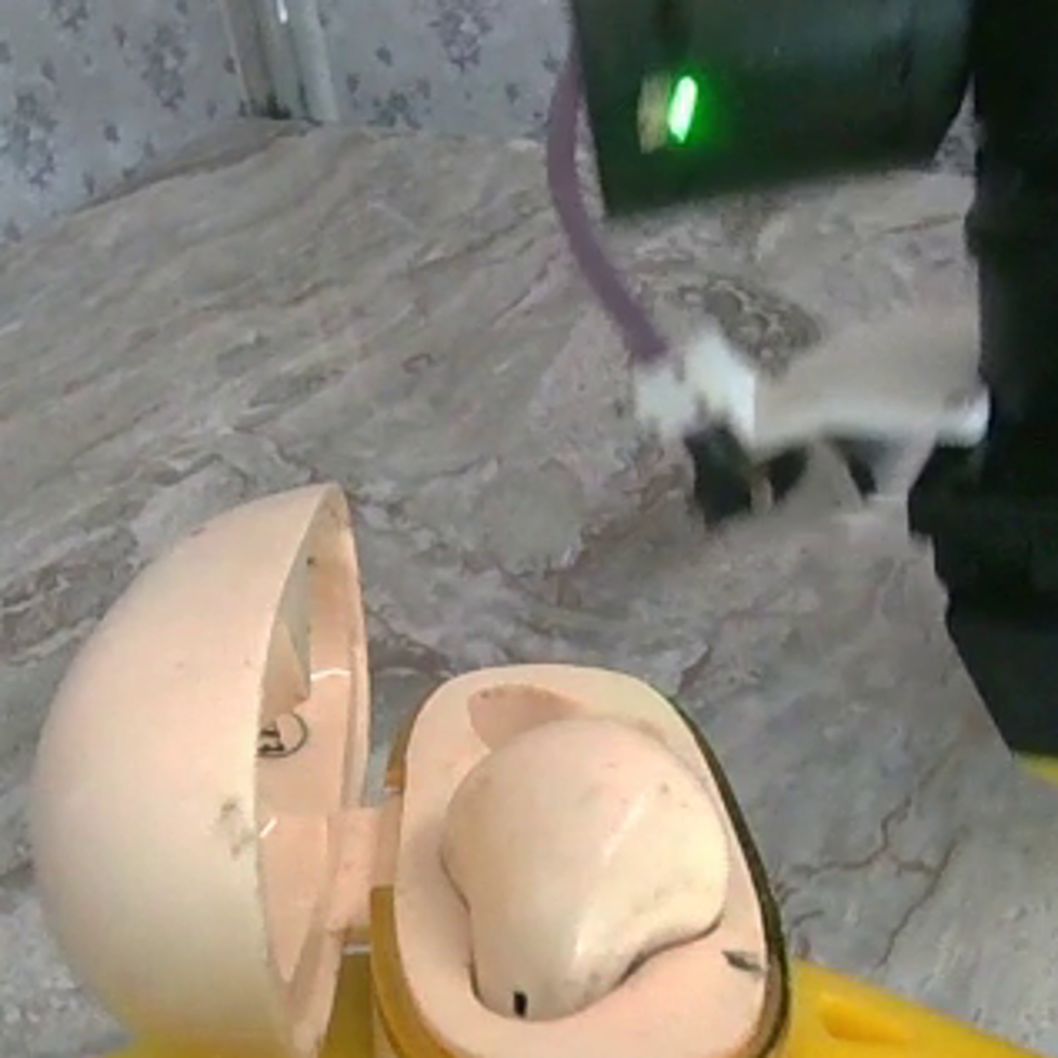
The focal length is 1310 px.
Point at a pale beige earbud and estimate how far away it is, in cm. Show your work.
Position in the image: (589, 862)
Opposite edges: (472, 920), (699, 779)
Size in the image = sqrt((699 - 472)^2 + (920 - 779)^2) = 267 px
Real size ≈ 1.5 cm
Distance from the camera = focal length * real size / size in the image = 1310 * 1.5 / 267 = 7.4 cm
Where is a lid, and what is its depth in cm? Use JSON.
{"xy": [205, 846], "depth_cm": 6.7}
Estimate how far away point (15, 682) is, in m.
0.400
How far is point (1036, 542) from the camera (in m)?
0.229
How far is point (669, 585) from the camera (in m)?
0.411
